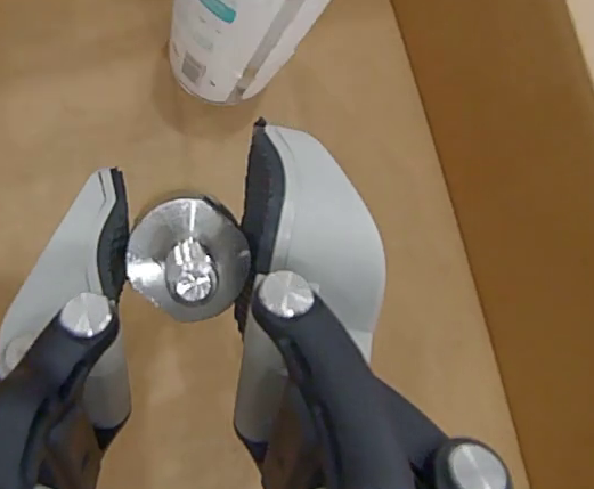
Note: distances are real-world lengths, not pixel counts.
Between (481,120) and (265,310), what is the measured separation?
0.427 feet

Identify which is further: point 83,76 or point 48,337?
point 83,76

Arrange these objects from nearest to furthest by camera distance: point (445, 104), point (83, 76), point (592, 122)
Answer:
point (592, 122) < point (83, 76) < point (445, 104)

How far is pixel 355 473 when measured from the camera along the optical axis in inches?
2.77

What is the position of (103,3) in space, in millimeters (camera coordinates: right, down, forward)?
(-71, -87, 182)

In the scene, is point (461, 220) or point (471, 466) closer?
point (471, 466)

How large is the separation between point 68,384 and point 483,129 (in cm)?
15.7

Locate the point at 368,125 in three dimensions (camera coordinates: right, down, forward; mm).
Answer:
(26, -44, 207)

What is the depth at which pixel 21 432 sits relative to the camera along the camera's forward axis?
69 millimetres

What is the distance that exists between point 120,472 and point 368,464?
0.447 feet

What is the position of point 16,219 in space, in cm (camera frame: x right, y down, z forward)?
(-9.5, -0.8, 17.3)

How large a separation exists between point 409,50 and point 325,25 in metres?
0.034

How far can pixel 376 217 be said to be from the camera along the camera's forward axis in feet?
0.676

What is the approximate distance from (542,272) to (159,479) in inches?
5.51

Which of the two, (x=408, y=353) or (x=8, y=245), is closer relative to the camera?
(x=8, y=245)

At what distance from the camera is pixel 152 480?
0.600 ft

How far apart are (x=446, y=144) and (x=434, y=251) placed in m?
0.040

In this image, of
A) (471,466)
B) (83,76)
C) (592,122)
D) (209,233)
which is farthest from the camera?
(83,76)

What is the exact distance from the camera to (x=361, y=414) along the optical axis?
77 mm

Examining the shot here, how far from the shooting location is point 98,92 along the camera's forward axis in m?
0.181

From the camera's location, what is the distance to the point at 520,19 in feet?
0.529

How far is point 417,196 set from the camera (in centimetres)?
21.1

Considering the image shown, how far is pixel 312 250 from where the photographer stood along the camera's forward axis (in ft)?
0.332
